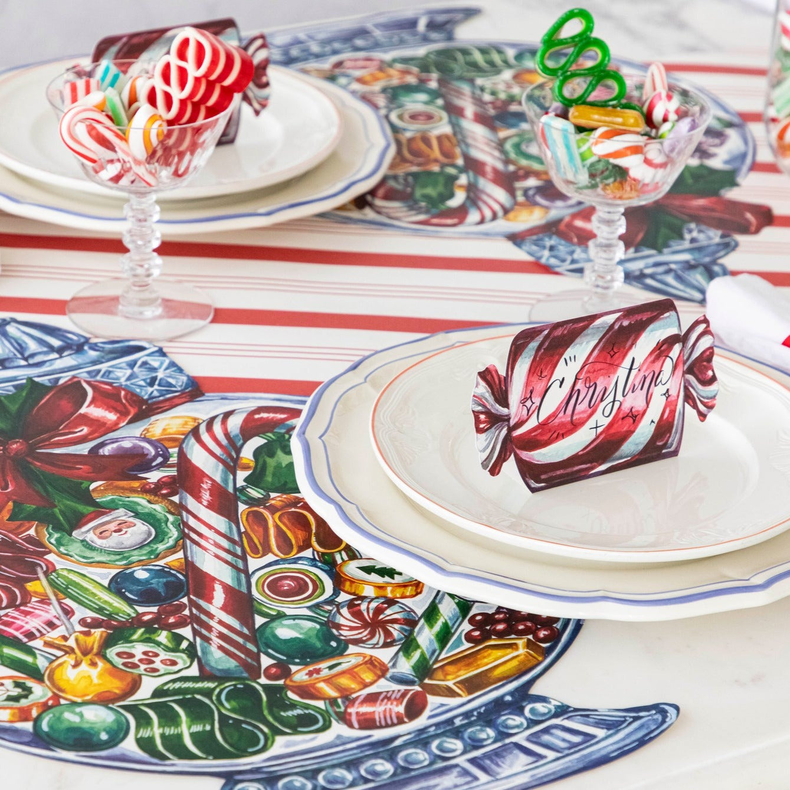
Ranking the glass footed candy dish located at [137, 174] and the candy-shaped place card located at [595, 394] by distance from the camera, which comes out farther?
The farther one is the glass footed candy dish.
Kindly provide the distance between the glass footed candy dish located at [137, 174] and the candy-shaped place card located at [595, 394]. Roughly is fine.
Estimated: 0.31m.
I want to know how far the green ribbon candy located at [573, 57] is from the camera. Roughly is fine.
I'd estimate 1.00m.
